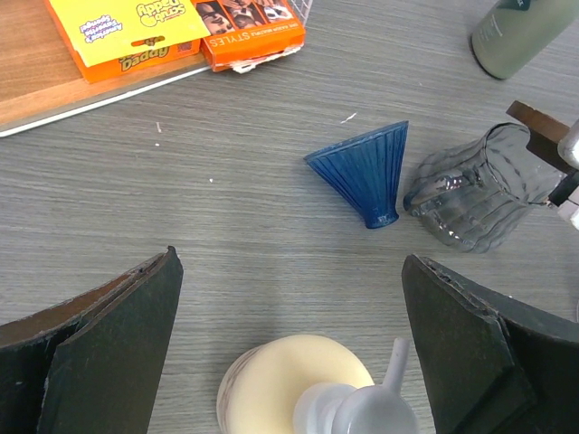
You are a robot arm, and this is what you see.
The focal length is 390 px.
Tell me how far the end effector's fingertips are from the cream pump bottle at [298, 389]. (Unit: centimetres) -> 7.1 centimetres.
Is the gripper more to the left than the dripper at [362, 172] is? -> Yes.
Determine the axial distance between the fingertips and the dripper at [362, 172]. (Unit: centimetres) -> 16.0 centimetres.
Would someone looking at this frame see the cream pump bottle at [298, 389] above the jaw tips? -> No.
